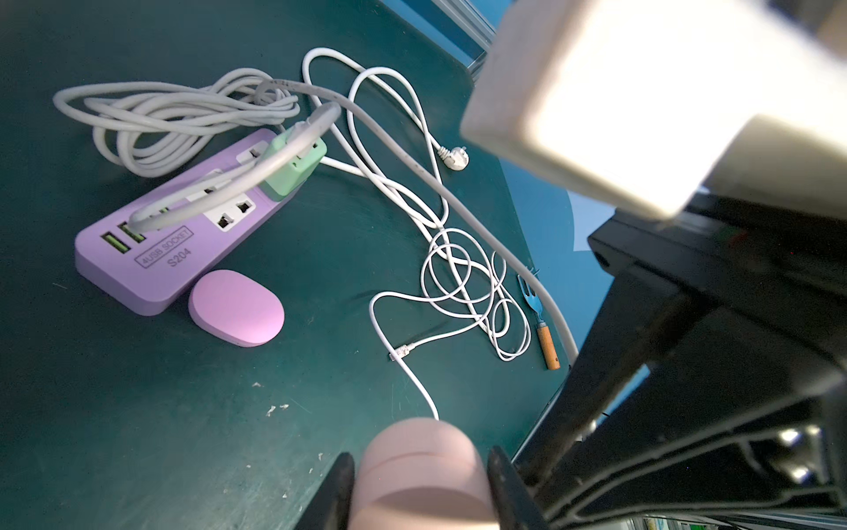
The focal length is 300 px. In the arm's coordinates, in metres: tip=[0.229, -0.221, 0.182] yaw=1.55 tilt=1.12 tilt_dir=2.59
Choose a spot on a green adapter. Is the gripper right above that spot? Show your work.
Green adapter: pixel (295, 172)
Going straight down, the gripper lands at: (417, 457)
Gap right in the picture ≈ -0.022 m
Gap up in the picture ≈ 0.165 m
Picture right, in the arm's axes = (cos(yaw), sin(yaw)) = (cos(1.55), sin(1.55)) = (0.021, 1.000)
Picture up, in the arm's axes = (-sin(yaw), cos(yaw)) = (-1.000, 0.021)
Move = gap right × picture right + gap up × picture up = -0.022 × (0.021, 1.000) + 0.165 × (-1.000, 0.021) = (-0.165, -0.019) m
Goal = tip + move = (0.229, -0.221) + (-0.165, -0.019) = (0.064, -0.240) m
Length of the move = √((-0.165)² + (-0.019)²) = 0.166 m
Lined up (within 0.02 m)? 0.166 ≥ 0.02, so no
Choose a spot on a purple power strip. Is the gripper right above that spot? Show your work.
Purple power strip: pixel (145, 271)
Going straight down, the gripper lands at: (417, 457)
Gap right in the picture ≈ -0.078 m
Gap up in the picture ≈ 0.084 m
Picture right, in the arm's axes = (cos(yaw), sin(yaw)) = (cos(1.55), sin(1.55)) = (0.021, 1.000)
Picture up, in the arm's axes = (-sin(yaw), cos(yaw)) = (-1.000, 0.021)
Move = gap right × picture right + gap up × picture up = -0.078 × (0.021, 1.000) + 0.084 × (-1.000, 0.021) = (-0.086, -0.076) m
Goal = tip + move = (0.229, -0.221) + (-0.086, -0.076) = (0.143, -0.297) m
Length of the move = √((-0.086)² + (-0.076)²) = 0.115 m
Lined up (within 0.02 m)? 0.115 ≥ 0.02, so no
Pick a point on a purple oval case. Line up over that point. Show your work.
Purple oval case: pixel (234, 308)
Going straight down, the gripper lands at: (417, 457)
Gap right in the picture ≈ -0.030 m
Gap up in the picture ≈ 0.077 m
Picture right, in the arm's axes = (cos(yaw), sin(yaw)) = (cos(1.55), sin(1.55)) = (0.021, 1.000)
Picture up, in the arm's axes = (-sin(yaw), cos(yaw)) = (-1.000, 0.021)
Move = gap right × picture right + gap up × picture up = -0.030 × (0.021, 1.000) + 0.077 × (-1.000, 0.021) = (-0.078, -0.028) m
Goal = tip + move = (0.229, -0.221) + (-0.078, -0.028) = (0.151, -0.249) m
Length of the move = √((-0.078)² + (-0.028)²) = 0.083 m
Lined up before moving (within 0.02 m)? 0.083 ≥ 0.02, so no
